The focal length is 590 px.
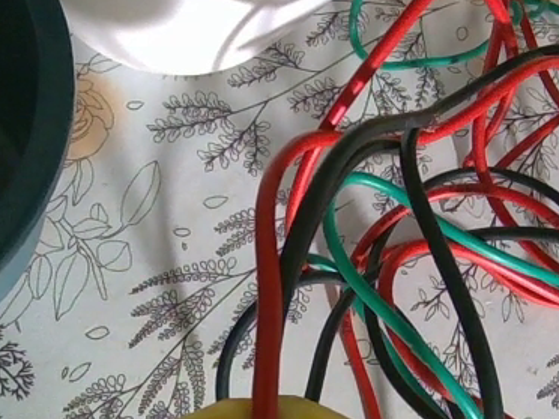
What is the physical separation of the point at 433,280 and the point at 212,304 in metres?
0.066

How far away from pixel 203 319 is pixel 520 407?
9.5cm

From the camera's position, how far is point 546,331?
18.0 centimetres

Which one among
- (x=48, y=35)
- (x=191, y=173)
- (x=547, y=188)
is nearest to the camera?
(x=48, y=35)

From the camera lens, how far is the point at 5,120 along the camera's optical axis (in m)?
0.148

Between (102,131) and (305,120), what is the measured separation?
61 millimetres

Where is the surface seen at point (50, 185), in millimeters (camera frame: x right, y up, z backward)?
(-36, 4, -90)

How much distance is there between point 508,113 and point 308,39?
0.073 metres

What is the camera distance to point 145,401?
14.3cm

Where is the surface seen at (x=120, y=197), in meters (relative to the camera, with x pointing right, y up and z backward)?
(-0.043, 0.003, -0.158)

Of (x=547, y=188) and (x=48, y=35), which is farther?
(x=547, y=188)

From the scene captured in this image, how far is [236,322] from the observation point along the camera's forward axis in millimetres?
156

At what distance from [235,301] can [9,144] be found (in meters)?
0.072

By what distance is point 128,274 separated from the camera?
15.2 cm

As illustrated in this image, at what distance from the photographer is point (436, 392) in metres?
0.150

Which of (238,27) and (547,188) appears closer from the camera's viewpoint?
(238,27)

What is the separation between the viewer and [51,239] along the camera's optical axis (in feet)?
0.492

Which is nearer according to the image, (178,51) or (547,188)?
(178,51)

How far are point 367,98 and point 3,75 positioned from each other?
10.9 cm

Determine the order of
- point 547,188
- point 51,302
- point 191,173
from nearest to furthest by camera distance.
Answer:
1. point 51,302
2. point 191,173
3. point 547,188

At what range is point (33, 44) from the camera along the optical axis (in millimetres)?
98

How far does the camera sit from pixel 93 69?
0.168 m

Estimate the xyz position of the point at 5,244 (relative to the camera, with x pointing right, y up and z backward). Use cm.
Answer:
(-4.1, -0.5, -8.5)
